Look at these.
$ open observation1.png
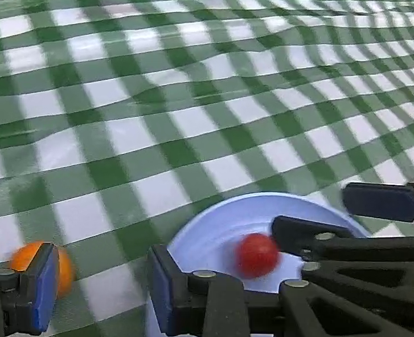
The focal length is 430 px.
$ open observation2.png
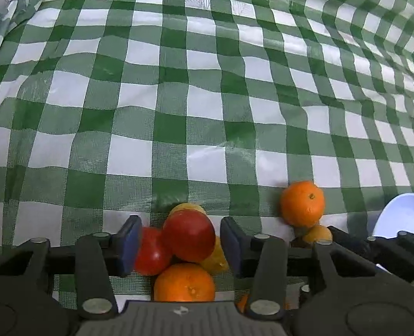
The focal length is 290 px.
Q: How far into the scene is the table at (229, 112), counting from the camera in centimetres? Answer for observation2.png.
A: ~25.8 centimetres.
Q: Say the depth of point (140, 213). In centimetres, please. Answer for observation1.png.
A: ~30.2 centimetres.
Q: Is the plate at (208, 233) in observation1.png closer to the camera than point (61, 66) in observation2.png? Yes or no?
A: No.
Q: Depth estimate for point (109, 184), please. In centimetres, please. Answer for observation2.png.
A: ~19.7 centimetres.
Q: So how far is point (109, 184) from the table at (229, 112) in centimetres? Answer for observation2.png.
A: ~12.6 centimetres.
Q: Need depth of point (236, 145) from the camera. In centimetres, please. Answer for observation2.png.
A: ~24.7 centimetres.
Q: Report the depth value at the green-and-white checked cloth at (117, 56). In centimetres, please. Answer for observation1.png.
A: ~40.1 centimetres.
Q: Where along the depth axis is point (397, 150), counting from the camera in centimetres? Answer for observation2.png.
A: ~31.2 centimetres.
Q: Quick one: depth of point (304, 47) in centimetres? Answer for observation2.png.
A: ~33.5 centimetres.
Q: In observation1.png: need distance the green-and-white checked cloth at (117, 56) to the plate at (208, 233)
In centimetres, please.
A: ~20.9 centimetres.
